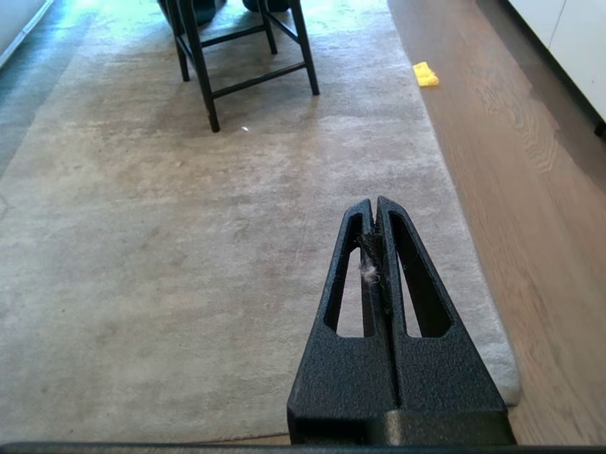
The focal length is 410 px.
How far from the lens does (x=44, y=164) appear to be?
4.683 ft

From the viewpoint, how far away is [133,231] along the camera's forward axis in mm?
1201

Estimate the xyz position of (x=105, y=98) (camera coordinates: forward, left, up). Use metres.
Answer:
(1.650, 0.760, 0.500)

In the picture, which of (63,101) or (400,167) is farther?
(63,101)

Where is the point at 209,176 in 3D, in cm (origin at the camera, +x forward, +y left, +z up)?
(131.0, 29.0, 15.6)

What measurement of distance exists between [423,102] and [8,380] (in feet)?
4.742

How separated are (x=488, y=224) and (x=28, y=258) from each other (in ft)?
4.192

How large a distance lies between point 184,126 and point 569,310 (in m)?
1.319

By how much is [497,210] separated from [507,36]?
1043mm

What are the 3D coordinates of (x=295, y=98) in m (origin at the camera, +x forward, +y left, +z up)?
(1.535, 0.024, 0.480)

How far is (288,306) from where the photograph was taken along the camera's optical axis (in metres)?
0.993

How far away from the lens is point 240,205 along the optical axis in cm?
121.9

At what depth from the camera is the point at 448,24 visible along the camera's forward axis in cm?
180.9

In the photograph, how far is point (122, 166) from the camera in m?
1.380

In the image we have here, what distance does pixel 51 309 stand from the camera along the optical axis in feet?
3.531

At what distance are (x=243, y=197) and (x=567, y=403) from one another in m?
0.966

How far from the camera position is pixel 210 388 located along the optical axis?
0.893 meters

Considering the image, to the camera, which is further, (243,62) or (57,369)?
(243,62)

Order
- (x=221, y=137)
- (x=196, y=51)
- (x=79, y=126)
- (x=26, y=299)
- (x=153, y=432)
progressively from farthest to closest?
(x=79, y=126)
(x=221, y=137)
(x=196, y=51)
(x=26, y=299)
(x=153, y=432)

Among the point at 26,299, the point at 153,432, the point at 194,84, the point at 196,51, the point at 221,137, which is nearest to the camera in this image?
the point at 153,432

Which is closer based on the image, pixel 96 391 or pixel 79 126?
pixel 96 391

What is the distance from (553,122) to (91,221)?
1518mm

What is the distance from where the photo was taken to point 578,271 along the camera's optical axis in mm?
959
